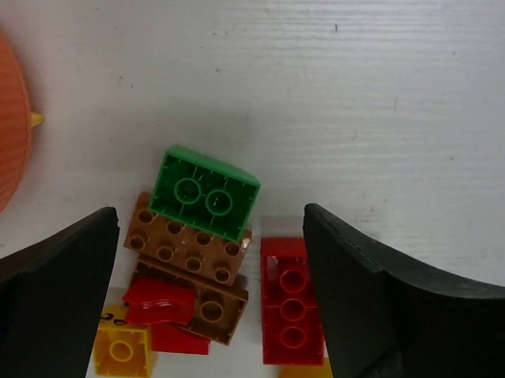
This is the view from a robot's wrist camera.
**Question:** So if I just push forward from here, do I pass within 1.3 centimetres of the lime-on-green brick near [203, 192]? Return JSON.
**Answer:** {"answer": false}

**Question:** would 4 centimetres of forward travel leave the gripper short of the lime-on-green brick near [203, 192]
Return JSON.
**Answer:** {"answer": false}

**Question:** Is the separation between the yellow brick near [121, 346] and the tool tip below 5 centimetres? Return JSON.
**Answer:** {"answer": false}

